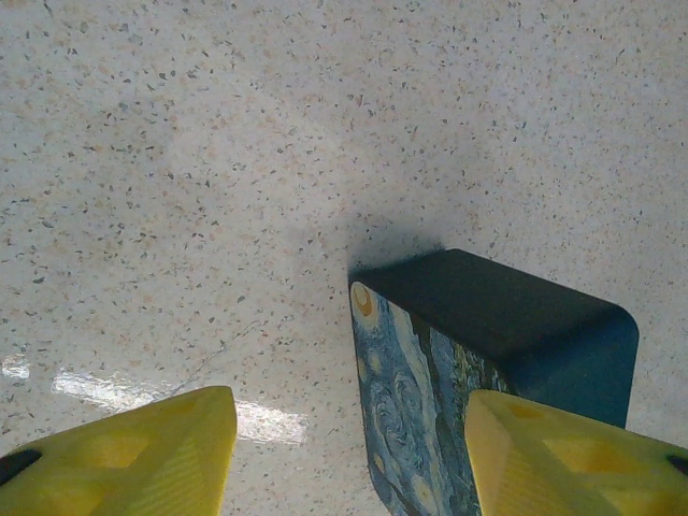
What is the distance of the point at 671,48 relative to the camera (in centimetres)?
32.3

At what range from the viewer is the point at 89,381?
206 millimetres

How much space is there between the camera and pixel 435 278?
0.761 feet

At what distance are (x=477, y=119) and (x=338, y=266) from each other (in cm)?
12.8

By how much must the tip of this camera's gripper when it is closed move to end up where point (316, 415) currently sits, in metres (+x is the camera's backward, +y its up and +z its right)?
(-0.178, -0.068, -0.019)

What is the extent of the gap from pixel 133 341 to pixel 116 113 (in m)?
0.109

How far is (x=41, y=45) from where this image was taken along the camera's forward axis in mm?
164

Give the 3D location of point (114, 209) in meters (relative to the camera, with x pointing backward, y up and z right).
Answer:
(-0.190, 0.022, -0.105)

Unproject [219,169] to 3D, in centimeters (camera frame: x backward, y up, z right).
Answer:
(-20.5, 4.3, -6.1)

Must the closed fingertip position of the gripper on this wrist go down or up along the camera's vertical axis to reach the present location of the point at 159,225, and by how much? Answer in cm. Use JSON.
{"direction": "up", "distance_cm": 5.0}

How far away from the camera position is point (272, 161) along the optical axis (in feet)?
0.707

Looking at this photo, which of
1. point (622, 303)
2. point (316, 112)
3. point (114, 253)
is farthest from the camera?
point (622, 303)

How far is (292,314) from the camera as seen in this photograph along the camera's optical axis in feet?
0.800

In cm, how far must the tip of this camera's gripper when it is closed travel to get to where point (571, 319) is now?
12.5

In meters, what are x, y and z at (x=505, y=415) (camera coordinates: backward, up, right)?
(-0.075, -0.029, 0.029)

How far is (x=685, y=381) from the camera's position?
491 mm

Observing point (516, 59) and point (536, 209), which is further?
point (536, 209)

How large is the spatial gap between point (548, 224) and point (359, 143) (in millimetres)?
173

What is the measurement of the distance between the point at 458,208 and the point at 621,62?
0.565 ft

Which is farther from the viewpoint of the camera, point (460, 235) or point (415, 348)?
point (460, 235)

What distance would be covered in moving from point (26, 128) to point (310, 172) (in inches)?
4.93

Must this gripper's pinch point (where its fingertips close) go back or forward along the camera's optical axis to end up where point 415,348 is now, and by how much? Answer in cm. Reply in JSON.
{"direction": "forward", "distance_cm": 11.0}

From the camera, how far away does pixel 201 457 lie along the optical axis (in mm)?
75

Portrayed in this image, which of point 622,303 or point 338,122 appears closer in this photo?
point 338,122

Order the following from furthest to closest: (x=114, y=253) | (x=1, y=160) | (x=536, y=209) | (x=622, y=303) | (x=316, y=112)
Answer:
(x=622, y=303), (x=536, y=209), (x=316, y=112), (x=114, y=253), (x=1, y=160)

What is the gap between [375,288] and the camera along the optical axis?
229 mm

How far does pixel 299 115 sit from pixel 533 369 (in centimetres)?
16.0
